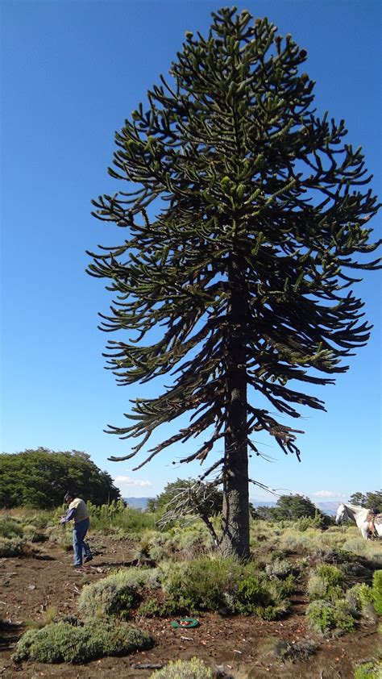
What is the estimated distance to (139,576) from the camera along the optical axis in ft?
25.4

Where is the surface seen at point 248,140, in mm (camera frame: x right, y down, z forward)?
(1130, -3896, 8680)

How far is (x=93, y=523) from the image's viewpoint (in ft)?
49.8

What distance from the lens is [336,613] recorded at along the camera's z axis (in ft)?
20.9

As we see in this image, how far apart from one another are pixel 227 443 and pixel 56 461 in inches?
1150

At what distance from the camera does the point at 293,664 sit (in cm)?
527

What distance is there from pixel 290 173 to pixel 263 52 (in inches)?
102

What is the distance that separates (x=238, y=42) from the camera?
8.27m

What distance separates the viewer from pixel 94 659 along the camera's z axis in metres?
5.42

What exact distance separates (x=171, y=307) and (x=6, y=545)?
23.5 feet

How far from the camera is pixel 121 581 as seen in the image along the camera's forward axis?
7.33 m

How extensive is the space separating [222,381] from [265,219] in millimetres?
3448

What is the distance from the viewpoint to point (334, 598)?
706 centimetres

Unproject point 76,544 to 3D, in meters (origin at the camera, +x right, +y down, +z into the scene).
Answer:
(-2.52, 4.53, 9.78)

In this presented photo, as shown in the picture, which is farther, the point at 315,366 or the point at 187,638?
the point at 315,366

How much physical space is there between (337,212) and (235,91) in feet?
10.4

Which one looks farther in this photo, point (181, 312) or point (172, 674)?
point (181, 312)

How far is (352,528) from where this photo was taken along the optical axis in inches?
694

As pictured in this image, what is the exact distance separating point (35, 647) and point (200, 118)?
9.45m

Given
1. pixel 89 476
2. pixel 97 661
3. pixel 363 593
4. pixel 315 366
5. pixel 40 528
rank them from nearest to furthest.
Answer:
pixel 97 661 → pixel 363 593 → pixel 315 366 → pixel 40 528 → pixel 89 476

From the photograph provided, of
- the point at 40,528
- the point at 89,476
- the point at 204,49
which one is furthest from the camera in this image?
the point at 89,476

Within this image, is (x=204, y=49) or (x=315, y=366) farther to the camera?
(x=204, y=49)

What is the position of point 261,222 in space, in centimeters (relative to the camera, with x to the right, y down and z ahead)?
(146, -243, 917)
